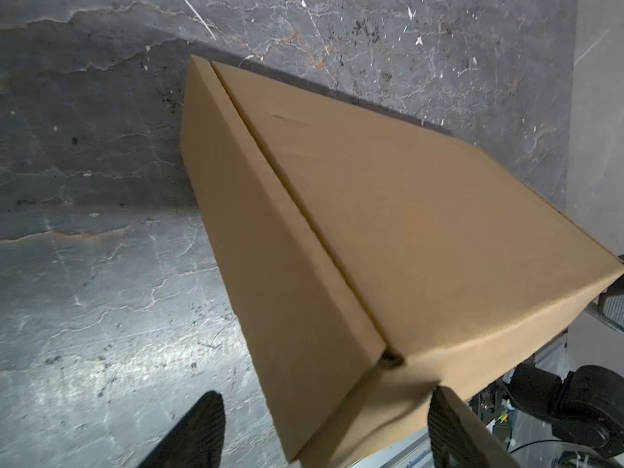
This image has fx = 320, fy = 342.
Q1. From this vantage point, how far off is the point at (367, 380) in m?
A1. 0.068 m

Q2. From this vantage point, how far off is the point at (97, 138) in m?
A2. 0.164 m

Q3. From this vantage point, how far off is the point at (251, 374) in m?
A3. 0.224 m

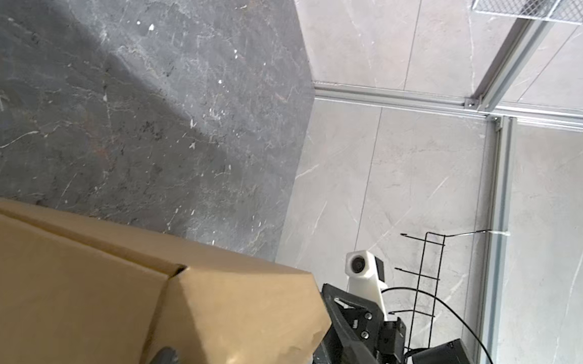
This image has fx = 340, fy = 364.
Q4. From this vantage point, how far off is the point at (6, 129) in m?
A4. 0.188 m

Q5. From this vantage point, how far off is the point at (166, 109) in m?
A5. 0.330 m

Q6. From this vantage point, how far off is the point at (305, 8) in m?
A6. 0.703 m

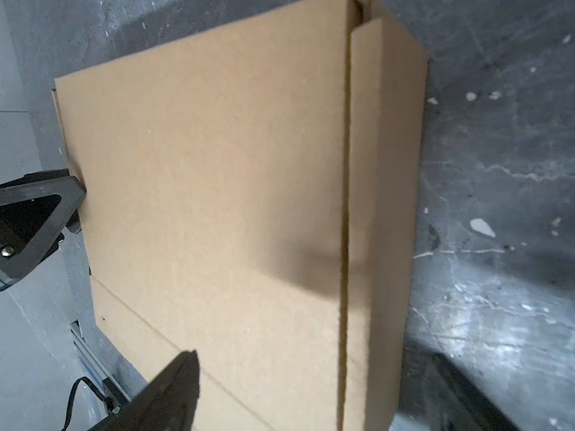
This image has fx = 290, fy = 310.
Q7. From this vantage point, how far off is the point at (333, 212) in m?
A7. 0.091 m

Q8. From this vantage point, how far off is the point at (193, 182) in m?
A8. 0.139 m

Q9. From this vantage point, how far off is the point at (477, 231) in m?
A9. 0.108 m

